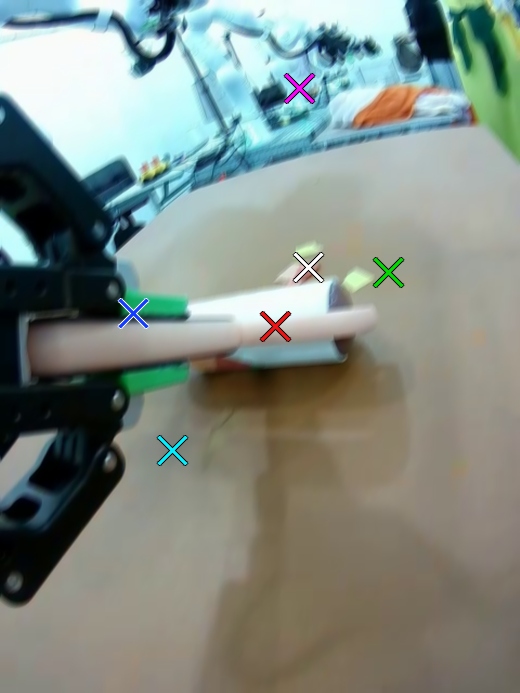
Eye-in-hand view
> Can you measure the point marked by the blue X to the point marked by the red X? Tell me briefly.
roughly 66mm
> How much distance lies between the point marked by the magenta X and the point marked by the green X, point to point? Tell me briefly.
roughly 2365mm
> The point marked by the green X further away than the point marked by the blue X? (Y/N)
Y
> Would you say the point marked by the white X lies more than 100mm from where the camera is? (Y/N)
Y
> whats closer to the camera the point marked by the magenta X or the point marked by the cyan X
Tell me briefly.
The point marked by the cyan X is closer to the camera.
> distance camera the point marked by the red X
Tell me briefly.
About 167mm from the camera.
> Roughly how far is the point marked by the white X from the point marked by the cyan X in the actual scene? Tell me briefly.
Best guess: 179mm.
